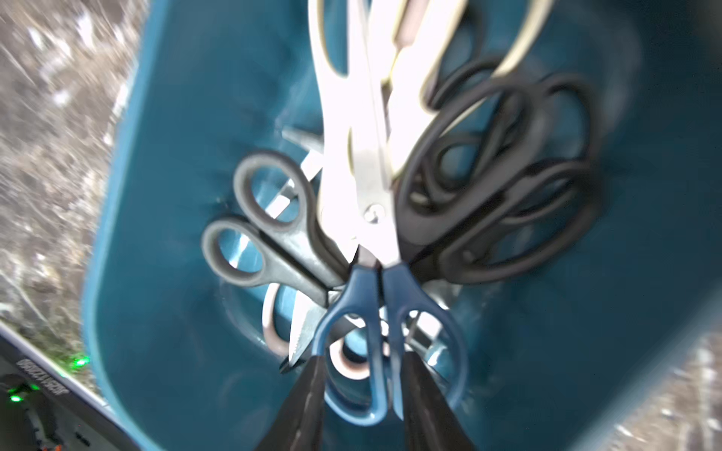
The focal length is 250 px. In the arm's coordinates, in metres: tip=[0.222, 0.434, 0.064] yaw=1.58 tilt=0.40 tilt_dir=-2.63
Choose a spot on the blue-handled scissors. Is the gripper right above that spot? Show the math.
Blue-handled scissors: pixel (365, 288)
Where the gripper would land: (359, 368)
Offset right in the picture: about 0.001 m
Offset up in the picture: about 0.028 m
Picture right, in the arm's axes = (cos(yaw), sin(yaw)) = (cos(1.58), sin(1.58)) = (-0.009, 1.000)
Picture up, in the arm's axes = (-sin(yaw), cos(yaw)) = (-1.000, -0.009)
Move = offset right * picture right + offset up * picture up = 0.001 * (-0.009, 1.000) + 0.028 * (-1.000, -0.009) = (-0.028, 0.001) m
Target = tip + move = (0.222, 0.434) + (-0.028, 0.001) = (0.194, 0.435) m
Distance to move = sqrt((-0.028)^2 + 0.001^2) = 0.028 m
Lined up (within 0.02 m)? 0.028 >= 0.02, so no
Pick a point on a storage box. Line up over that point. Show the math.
Storage box: pixel (175, 156)
Where the gripper would land: (359, 368)
Offset right in the picture: about -0.072 m
Offset up in the picture: about 0.074 m
Picture right, in the arm's axes = (cos(yaw), sin(yaw)) = (cos(1.58), sin(1.58)) = (-0.009, 1.000)
Picture up, in the arm's axes = (-sin(yaw), cos(yaw)) = (-1.000, -0.009)
Move = offset right * picture right + offset up * picture up = -0.072 * (-0.009, 1.000) + 0.074 * (-1.000, -0.009) = (-0.073, -0.073) m
Target = tip + move = (0.222, 0.434) + (-0.073, -0.073) = (0.149, 0.361) m
Distance to move = sqrt((-0.073)^2 + (-0.073)^2) = 0.103 m
Lined up before moving (within 0.02 m)? 0.103 >= 0.02, so no
